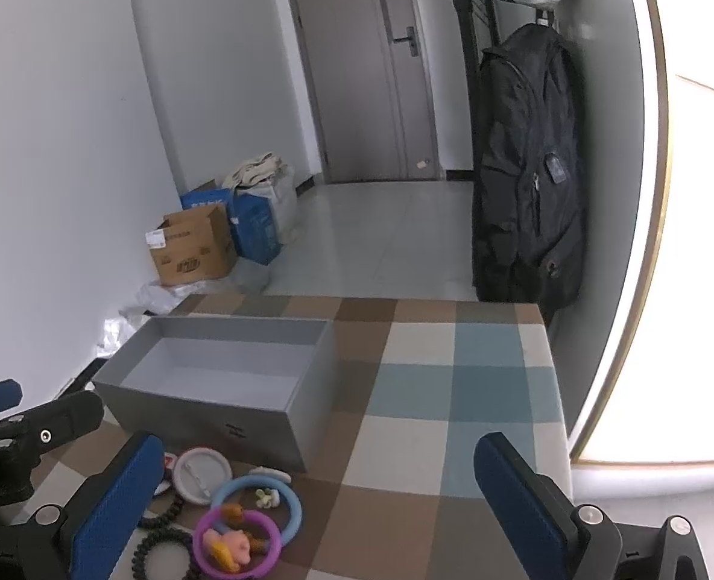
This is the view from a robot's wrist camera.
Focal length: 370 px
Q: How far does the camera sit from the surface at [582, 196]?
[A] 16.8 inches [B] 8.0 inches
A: [A]
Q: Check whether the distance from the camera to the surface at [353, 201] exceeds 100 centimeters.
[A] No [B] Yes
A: [B]
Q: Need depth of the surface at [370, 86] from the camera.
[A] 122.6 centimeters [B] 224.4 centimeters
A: [B]
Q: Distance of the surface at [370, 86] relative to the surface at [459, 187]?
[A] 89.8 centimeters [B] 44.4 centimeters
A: [A]
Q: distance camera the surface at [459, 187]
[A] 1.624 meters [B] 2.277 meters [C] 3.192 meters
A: [B]
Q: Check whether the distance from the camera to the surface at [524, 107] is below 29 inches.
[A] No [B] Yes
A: [B]
